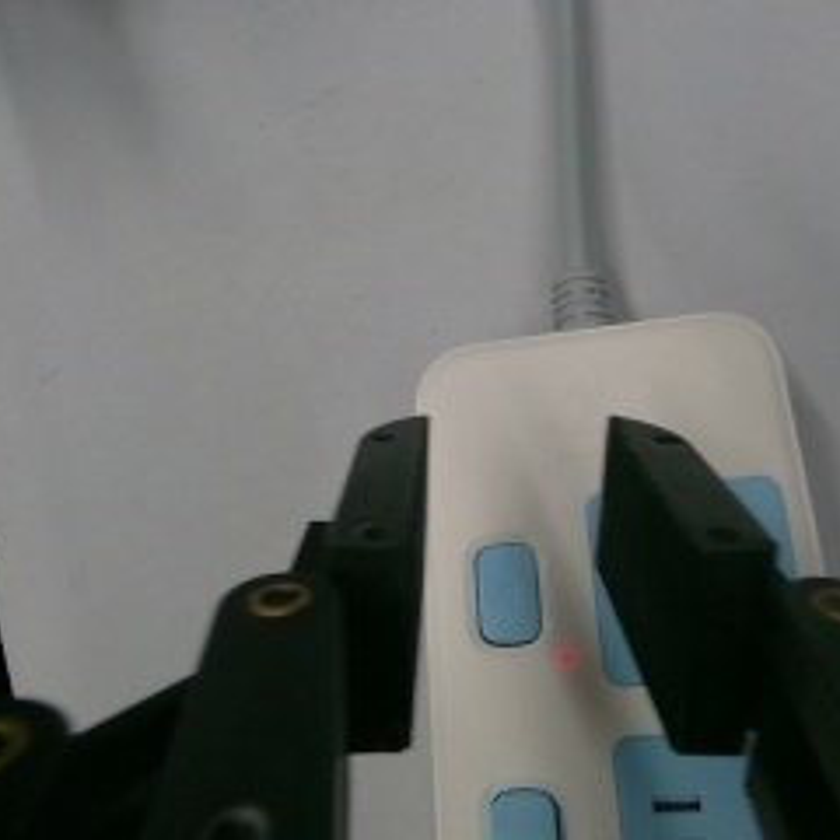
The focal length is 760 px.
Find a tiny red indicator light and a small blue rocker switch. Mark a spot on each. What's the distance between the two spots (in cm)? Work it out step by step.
Tiny red indicator light: pixel (565, 663), depth ≈ 13.2 cm
Small blue rocker switch: pixel (505, 589), depth ≈ 13.7 cm
Gap across the image ≈ 1.5 cm
Depth gap = 13.7 - 13.2 = 0.5 cm
Distance = √(gap across the image² + depth gap²) = √(1.5² + 0.5²) = 1.6 cm
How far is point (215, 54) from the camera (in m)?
0.227
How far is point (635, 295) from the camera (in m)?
0.177
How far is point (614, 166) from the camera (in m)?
0.187
